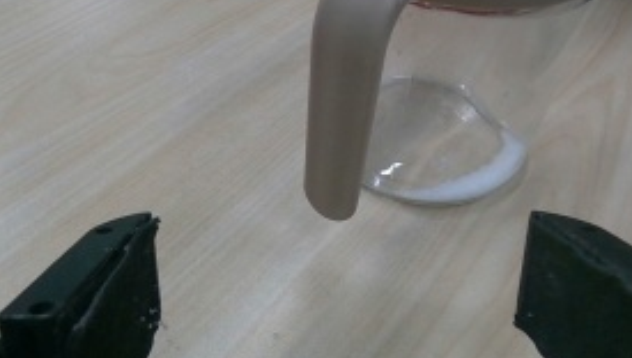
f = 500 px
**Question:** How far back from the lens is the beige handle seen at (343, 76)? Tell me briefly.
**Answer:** It's roughly 116 millimeters from the lens.

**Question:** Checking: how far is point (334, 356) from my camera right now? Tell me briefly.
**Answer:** 143 millimeters.

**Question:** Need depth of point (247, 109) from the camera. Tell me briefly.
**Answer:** 219 millimeters, roughly.

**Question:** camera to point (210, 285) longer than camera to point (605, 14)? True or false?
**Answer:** False

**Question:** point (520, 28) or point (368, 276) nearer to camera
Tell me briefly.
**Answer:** Point (520, 28) is nearer the lens.

